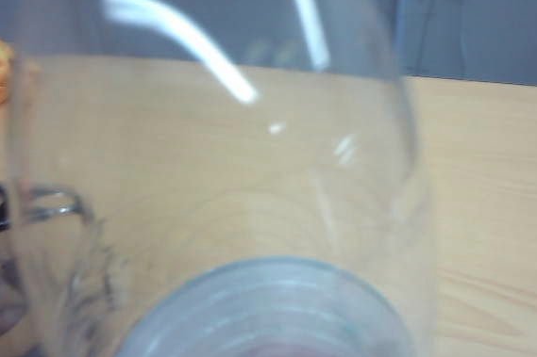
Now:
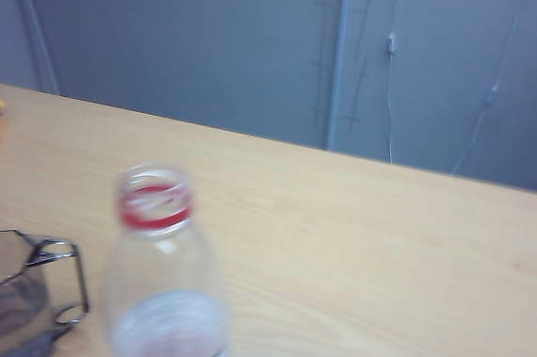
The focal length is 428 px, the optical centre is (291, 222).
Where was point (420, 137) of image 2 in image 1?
[497, 79]
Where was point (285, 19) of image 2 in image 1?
out of view
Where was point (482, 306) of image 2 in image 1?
out of view
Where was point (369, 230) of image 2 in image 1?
[509, 165]
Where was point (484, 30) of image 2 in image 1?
out of view
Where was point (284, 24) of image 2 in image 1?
out of view
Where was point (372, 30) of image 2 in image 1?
out of view
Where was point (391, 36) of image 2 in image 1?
out of view
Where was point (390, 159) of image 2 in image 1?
hidden
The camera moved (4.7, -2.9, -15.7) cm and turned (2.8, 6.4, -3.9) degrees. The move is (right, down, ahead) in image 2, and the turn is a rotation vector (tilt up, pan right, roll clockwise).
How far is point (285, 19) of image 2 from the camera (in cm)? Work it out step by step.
Same point in image 1: out of view, so can't triangulate
Depth ≈ 169.6 cm
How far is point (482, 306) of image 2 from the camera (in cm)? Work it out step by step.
Same point in image 1: out of view, so can't triangulate
Depth ≈ 45.0 cm
